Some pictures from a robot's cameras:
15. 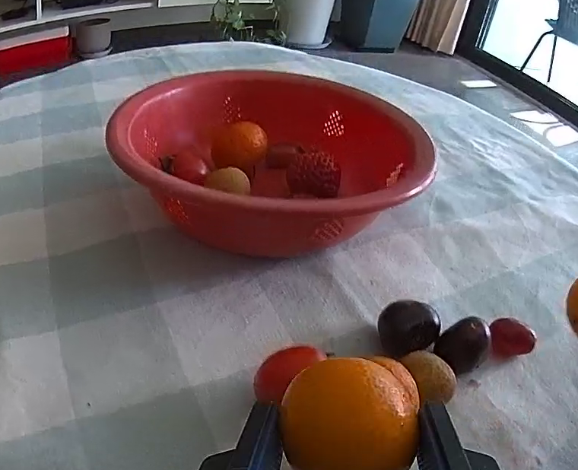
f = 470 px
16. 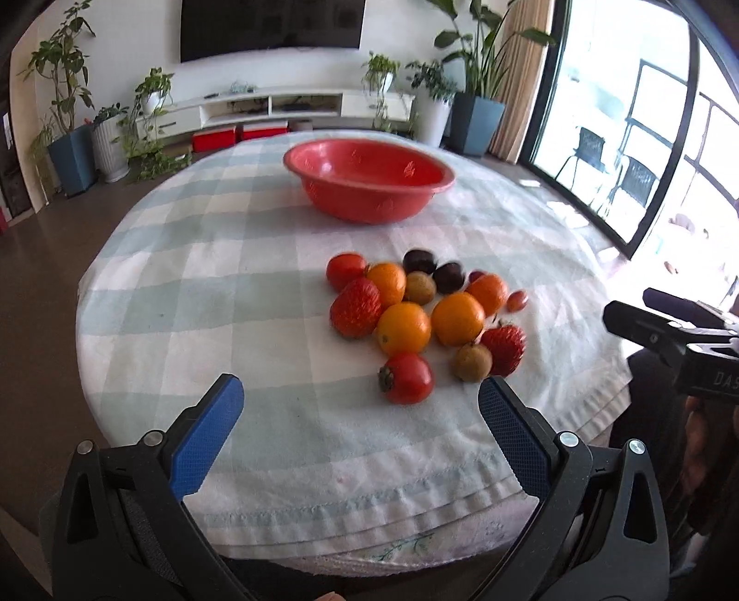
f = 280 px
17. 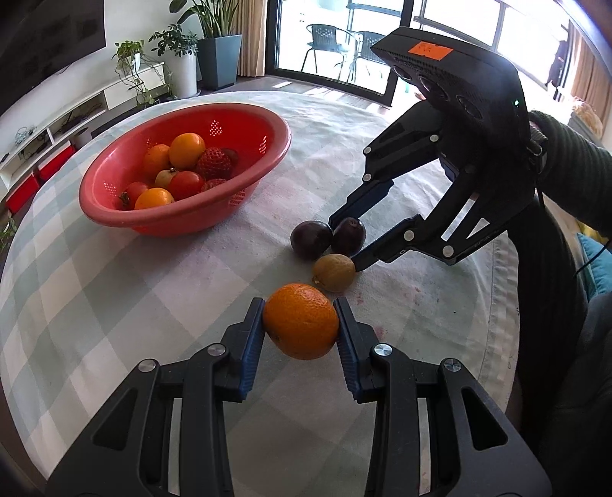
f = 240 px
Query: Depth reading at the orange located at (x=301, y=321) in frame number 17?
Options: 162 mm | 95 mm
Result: 95 mm
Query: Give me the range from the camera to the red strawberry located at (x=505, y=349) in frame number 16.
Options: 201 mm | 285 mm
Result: 201 mm
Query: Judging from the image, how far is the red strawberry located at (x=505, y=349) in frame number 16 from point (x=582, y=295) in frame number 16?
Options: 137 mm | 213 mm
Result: 213 mm
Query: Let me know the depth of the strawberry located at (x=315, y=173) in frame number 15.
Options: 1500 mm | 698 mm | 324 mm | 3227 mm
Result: 324 mm
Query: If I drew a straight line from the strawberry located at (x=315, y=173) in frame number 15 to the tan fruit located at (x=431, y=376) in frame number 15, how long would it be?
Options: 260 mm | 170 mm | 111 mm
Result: 170 mm
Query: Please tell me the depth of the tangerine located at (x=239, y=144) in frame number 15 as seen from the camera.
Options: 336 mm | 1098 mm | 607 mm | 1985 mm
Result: 336 mm
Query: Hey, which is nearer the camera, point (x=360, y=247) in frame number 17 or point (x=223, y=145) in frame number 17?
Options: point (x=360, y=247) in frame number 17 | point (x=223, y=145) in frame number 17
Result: point (x=360, y=247) in frame number 17
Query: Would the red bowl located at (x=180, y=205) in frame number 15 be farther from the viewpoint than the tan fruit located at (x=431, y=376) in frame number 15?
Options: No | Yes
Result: Yes
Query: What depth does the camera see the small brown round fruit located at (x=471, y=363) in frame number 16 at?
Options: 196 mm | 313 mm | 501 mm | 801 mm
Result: 196 mm
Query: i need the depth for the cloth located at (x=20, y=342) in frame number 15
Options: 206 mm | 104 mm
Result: 206 mm
